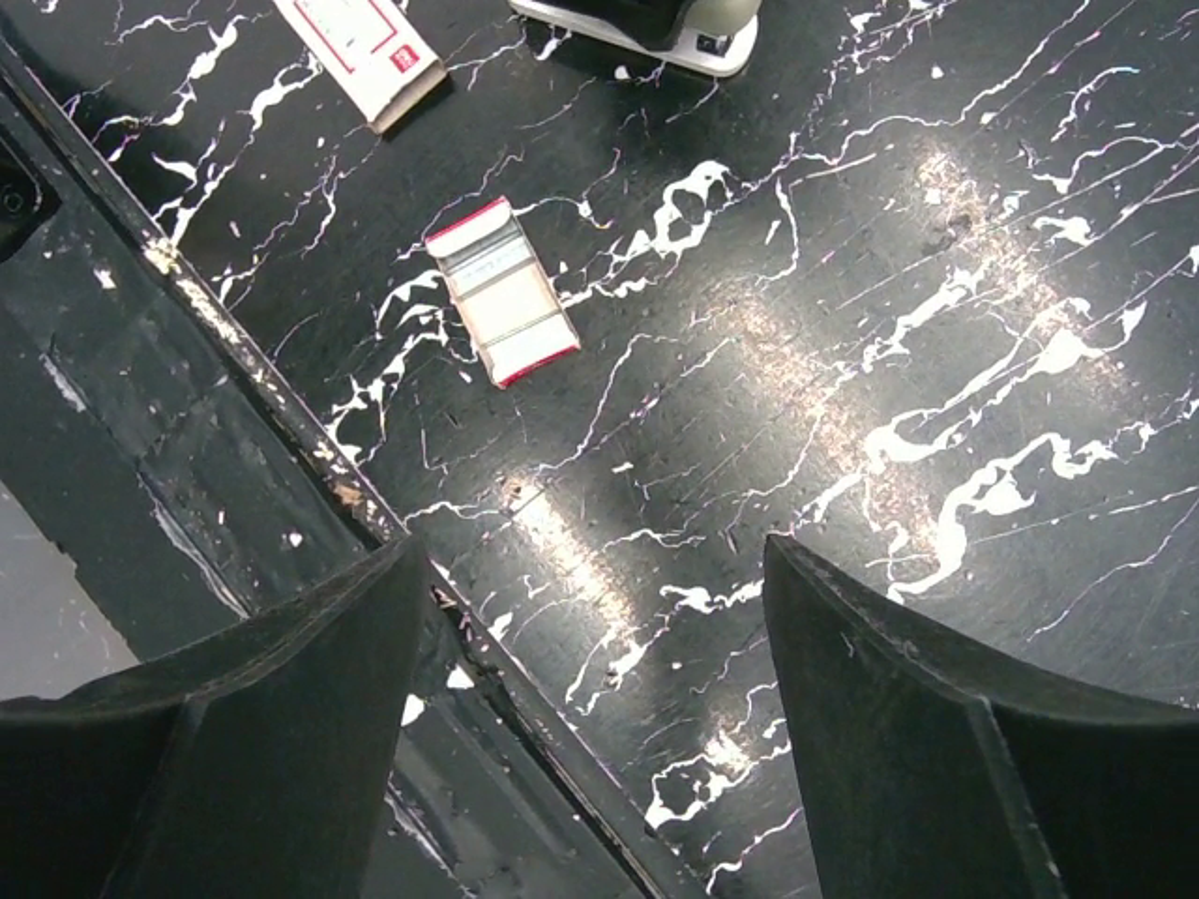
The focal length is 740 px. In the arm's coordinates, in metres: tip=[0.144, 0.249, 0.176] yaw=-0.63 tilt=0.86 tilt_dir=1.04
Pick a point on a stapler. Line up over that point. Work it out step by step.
Stapler: pixel (701, 36)
Going straight down, the gripper lands at: (641, 501)
Offset right in the picture ≈ 0.026 m
Offset up in the picture ≈ 0.186 m
Picture right, in the arm's axes = (cos(yaw), sin(yaw)) = (cos(-0.63), sin(-0.63)) = (0.808, -0.589)
Picture up, in the arm's axes = (-sin(yaw), cos(yaw)) = (0.589, 0.808)
Move = offset right * picture right + offset up * picture up = 0.026 * (0.808, -0.589) + 0.186 * (0.589, 0.808) = (0.131, 0.135) m
Goal = tip + move = (0.144, 0.249) + (0.131, 0.135) = (0.275, 0.384) m
Length of the move = sqrt(0.131^2 + 0.135^2) = 0.188 m
Lined up before the move (within 0.02 m)? 0.188 >= 0.02, so no
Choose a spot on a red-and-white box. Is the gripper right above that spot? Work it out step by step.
Red-and-white box: pixel (360, 38)
Going straight down, the gripper lands at: (641, 501)
Offset right in the picture ≈ -0.114 m
Offset up in the picture ≈ 0.193 m
Picture right, in the arm's axes = (cos(yaw), sin(yaw)) = (cos(-0.63), sin(-0.63)) = (0.808, -0.589)
Picture up, in the arm's axes = (-sin(yaw), cos(yaw)) = (0.589, 0.808)
Move = offset right * picture right + offset up * picture up = -0.114 * (0.808, -0.589) + 0.193 * (0.589, 0.808) = (0.022, 0.223) m
Goal = tip + move = (0.144, 0.249) + (0.022, 0.223) = (0.166, 0.472) m
Length of the move = sqrt(0.022^2 + 0.223^2) = 0.224 m
Lined up (within 0.02 m)? 0.224 >= 0.02, so no
